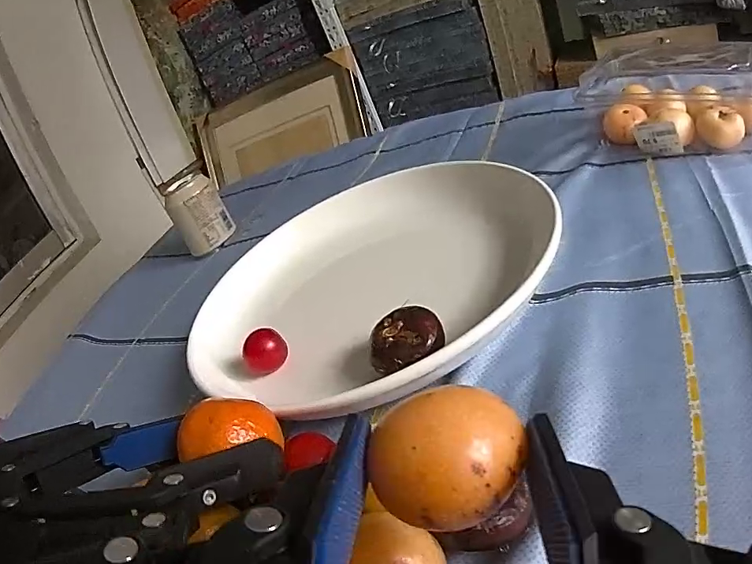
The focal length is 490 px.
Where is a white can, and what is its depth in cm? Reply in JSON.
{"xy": [192, 200], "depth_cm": 48.1}
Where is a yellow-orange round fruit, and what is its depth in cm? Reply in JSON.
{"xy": [446, 457], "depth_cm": 10.3}
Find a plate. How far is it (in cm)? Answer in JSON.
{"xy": [455, 240], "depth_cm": 34.0}
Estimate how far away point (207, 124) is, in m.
1.448
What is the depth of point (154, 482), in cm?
12.7
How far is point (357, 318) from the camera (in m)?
0.303
